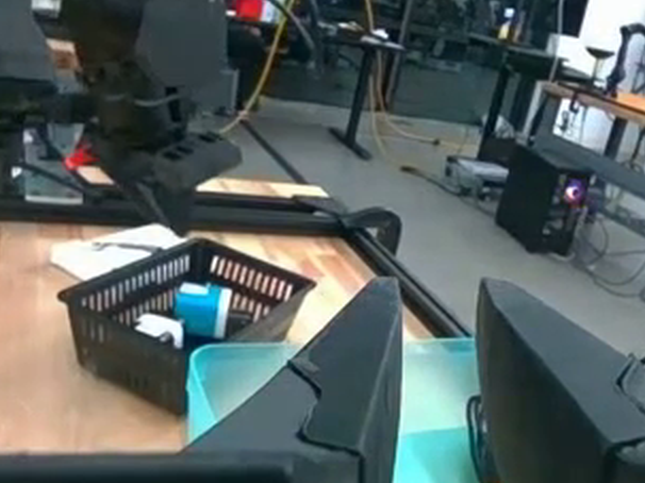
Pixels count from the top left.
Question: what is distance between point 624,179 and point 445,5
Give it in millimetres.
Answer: The actual distance between point 624,179 and point 445,5 is close to 2465 mm.

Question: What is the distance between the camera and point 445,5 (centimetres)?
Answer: The distance between the lens and point 445,5 is 514.6 cm.

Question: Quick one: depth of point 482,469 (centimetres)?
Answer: Along the camera's viewing axis, point 482,469 is 42.7 cm out.

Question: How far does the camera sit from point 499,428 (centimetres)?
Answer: Along the camera's viewing axis, point 499,428 is 9.4 cm out.

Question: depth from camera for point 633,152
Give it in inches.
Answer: Looking through the camera, point 633,152 is about 138.2 in away.

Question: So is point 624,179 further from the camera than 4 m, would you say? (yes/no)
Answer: no

